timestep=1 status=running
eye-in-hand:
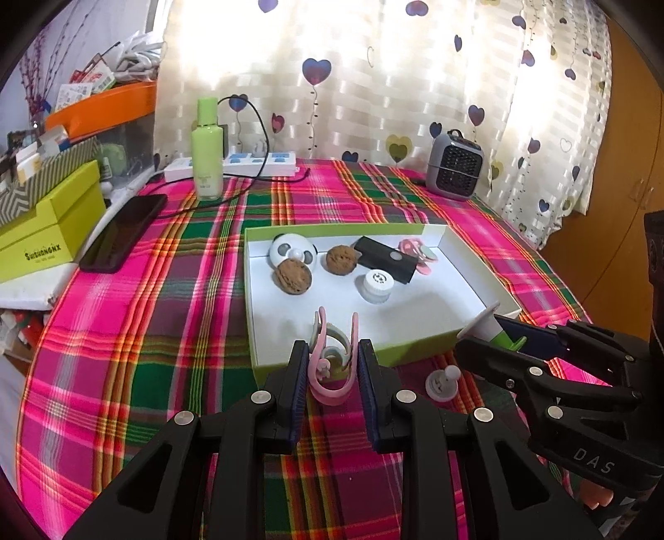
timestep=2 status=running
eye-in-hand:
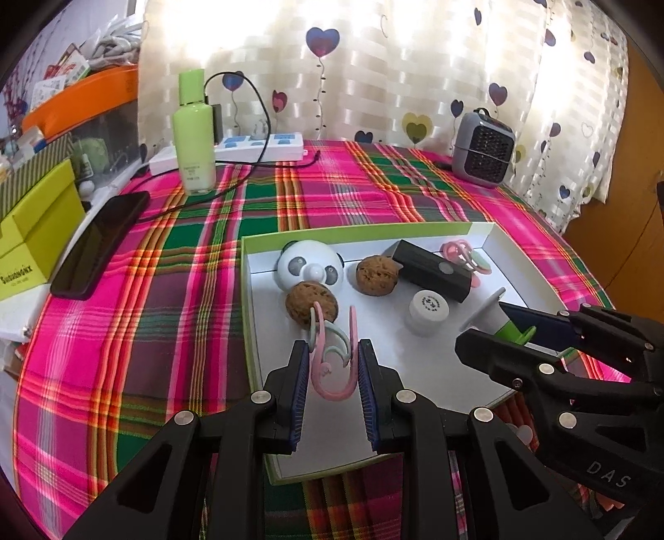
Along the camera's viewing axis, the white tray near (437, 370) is fifteen centimetres out.
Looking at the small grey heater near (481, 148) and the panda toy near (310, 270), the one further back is the small grey heater.
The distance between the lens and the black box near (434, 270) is eighteen centimetres.
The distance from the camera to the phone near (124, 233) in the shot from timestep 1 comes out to twenty-four centimetres.
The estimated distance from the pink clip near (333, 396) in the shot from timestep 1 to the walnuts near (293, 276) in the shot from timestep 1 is twelve centimetres.
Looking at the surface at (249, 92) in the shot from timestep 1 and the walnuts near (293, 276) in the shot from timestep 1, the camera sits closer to the walnuts near (293, 276) in the shot from timestep 1.
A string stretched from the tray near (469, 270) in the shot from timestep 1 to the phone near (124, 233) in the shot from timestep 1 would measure forty-two centimetres.
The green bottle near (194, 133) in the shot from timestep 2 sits twenty-one centimetres from the camera.
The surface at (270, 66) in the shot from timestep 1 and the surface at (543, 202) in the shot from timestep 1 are ninety-eight centimetres apart.
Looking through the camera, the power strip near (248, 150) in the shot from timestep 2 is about thirty-two centimetres away.
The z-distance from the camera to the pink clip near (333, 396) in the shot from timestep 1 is eleven centimetres.
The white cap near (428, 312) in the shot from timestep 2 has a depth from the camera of fifteen centimetres.
